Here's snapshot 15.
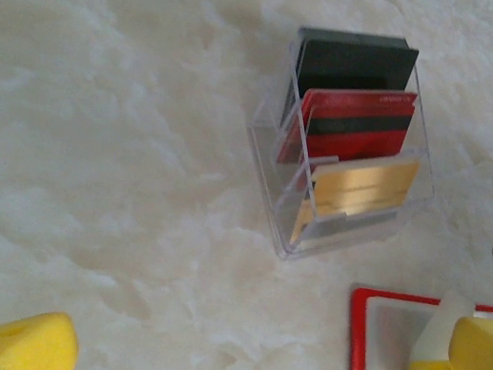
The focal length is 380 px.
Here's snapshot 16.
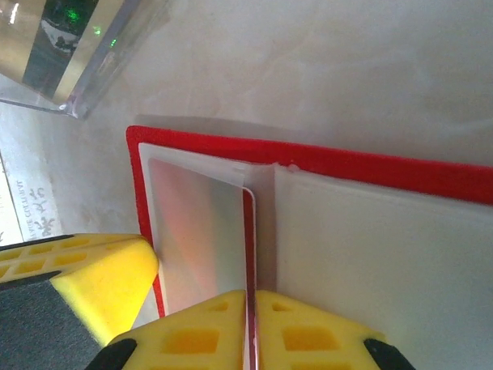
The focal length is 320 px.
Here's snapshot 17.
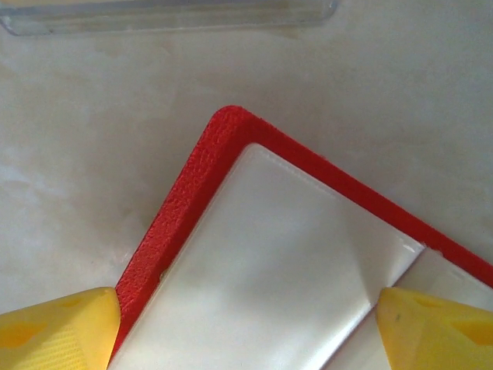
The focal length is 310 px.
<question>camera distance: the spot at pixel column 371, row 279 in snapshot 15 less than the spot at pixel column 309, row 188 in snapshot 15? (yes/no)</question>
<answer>No</answer>
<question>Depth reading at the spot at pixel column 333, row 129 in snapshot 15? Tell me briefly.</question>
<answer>Its depth is about 224 millimeters.</answer>
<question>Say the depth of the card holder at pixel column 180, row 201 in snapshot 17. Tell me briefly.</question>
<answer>Somewhere near 87 millimeters.</answer>
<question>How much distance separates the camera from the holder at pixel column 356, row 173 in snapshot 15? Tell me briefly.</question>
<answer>Approximately 224 millimeters.</answer>
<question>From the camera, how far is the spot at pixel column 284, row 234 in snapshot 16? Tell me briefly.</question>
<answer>The spot at pixel column 284, row 234 in snapshot 16 sits about 82 millimeters away.</answer>
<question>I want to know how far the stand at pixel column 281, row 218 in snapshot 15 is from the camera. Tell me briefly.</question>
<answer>237 millimeters.</answer>
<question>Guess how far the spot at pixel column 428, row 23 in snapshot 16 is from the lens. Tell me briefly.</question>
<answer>Looks like 56 millimeters.</answer>
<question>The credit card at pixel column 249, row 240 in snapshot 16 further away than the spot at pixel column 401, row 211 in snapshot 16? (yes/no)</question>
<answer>Yes</answer>
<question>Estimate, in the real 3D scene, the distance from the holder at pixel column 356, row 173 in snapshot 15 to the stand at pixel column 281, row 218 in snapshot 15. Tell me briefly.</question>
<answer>It's about 54 millimeters.</answer>
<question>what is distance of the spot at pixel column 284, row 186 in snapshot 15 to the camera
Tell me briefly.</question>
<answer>Its depth is about 245 millimeters.</answer>
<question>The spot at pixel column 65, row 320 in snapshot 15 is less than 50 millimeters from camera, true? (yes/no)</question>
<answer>No</answer>
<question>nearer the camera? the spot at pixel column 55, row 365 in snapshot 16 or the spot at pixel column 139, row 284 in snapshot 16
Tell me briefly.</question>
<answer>Looks like the spot at pixel column 55, row 365 in snapshot 16.</answer>
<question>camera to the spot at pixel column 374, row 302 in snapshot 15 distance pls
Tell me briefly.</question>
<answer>Approximately 256 millimeters.</answer>
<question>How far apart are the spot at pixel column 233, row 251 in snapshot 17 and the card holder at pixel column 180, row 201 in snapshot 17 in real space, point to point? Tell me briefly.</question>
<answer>About 21 millimeters.</answer>
